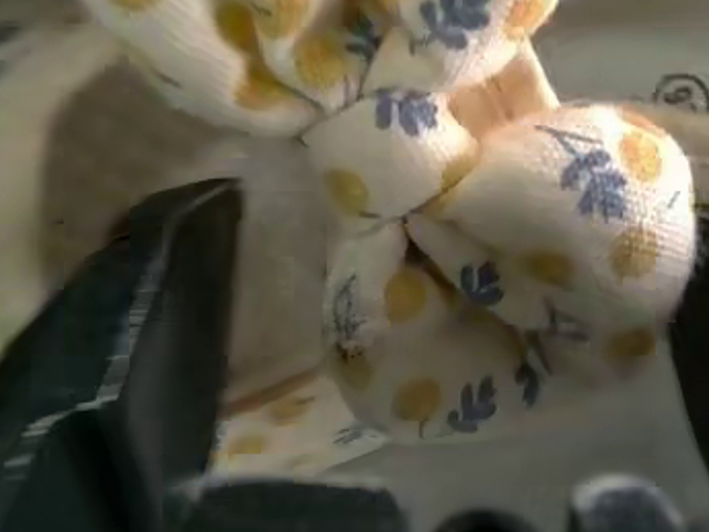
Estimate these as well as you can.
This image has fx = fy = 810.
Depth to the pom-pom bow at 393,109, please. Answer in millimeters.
78 millimeters
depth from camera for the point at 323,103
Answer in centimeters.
8.0 centimeters
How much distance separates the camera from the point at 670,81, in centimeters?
13.7 centimeters
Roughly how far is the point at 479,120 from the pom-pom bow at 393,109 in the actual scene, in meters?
0.011 meters
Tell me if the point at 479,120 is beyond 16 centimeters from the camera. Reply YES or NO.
NO
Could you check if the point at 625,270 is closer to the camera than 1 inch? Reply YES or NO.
NO
